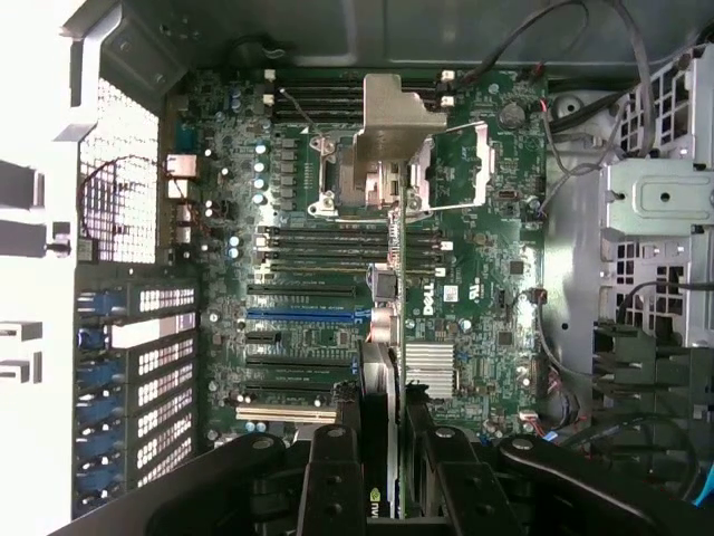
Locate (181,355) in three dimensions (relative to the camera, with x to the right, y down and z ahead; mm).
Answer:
(-137, 64, 343)

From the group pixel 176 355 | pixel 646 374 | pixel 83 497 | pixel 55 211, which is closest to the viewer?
pixel 55 211

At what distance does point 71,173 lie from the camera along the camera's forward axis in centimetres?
22.6

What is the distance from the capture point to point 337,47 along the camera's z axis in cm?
34.4

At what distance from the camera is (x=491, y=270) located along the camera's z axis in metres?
0.361

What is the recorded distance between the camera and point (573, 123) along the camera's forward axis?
369 millimetres

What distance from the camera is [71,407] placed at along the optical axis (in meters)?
0.226

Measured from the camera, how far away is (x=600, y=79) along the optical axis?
1.197ft

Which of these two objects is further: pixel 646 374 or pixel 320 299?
pixel 320 299

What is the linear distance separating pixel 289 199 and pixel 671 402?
1.014ft

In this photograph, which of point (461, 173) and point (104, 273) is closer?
point (104, 273)

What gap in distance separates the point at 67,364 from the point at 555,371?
1.119ft

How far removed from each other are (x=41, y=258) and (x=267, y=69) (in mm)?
267

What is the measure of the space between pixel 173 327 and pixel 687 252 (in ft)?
1.183

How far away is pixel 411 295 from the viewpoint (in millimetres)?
365

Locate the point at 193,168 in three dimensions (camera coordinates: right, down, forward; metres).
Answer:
(-0.128, -0.083, 0.346)

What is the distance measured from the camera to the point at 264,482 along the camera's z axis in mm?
94

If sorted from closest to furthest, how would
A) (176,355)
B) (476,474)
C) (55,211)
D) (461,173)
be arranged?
(476,474)
(55,211)
(176,355)
(461,173)

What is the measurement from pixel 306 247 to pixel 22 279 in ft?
0.872

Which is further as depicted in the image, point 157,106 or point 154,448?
point 157,106

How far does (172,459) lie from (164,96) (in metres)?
0.280

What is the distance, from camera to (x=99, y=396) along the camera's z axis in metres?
0.259

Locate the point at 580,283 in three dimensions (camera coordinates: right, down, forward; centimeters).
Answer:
(19.0, 0.8, 37.0)
